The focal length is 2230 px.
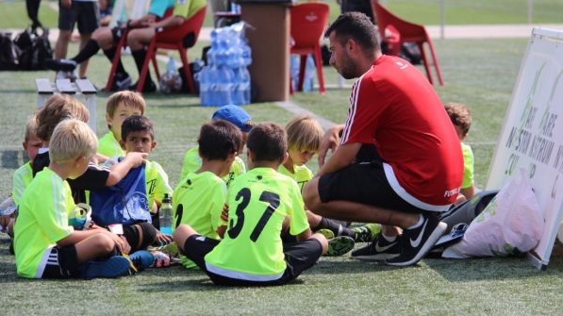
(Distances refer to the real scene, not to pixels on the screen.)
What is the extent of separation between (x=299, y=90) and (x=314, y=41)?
1343mm

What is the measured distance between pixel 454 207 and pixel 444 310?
3.19 m

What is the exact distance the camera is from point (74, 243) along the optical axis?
1047 cm

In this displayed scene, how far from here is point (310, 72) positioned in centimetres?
2783

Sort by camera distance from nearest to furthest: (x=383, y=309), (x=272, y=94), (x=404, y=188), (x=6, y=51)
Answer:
(x=383, y=309), (x=404, y=188), (x=272, y=94), (x=6, y=51)

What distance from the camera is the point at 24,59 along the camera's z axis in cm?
3129

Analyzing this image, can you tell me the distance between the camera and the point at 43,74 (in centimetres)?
3029

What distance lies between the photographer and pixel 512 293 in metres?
10.1

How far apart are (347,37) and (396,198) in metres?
0.87

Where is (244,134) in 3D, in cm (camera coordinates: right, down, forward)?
(-21, -13, 1268)

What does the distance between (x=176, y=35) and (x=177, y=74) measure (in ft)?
4.56

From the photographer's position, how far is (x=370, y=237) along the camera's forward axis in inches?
506

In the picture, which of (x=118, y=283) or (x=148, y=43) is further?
(x=148, y=43)

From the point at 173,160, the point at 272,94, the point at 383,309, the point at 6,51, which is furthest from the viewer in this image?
the point at 6,51

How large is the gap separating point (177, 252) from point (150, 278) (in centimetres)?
78

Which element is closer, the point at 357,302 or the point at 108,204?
the point at 357,302

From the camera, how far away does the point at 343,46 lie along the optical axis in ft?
37.7

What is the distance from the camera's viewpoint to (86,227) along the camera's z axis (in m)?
10.9

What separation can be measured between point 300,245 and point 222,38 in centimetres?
1350

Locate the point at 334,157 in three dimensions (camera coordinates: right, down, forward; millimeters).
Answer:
(267, -5, 11259)

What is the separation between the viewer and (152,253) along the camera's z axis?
1132cm

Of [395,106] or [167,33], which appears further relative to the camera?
[167,33]

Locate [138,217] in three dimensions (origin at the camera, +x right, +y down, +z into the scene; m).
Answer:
(-0.76, 0.32, 11.84)
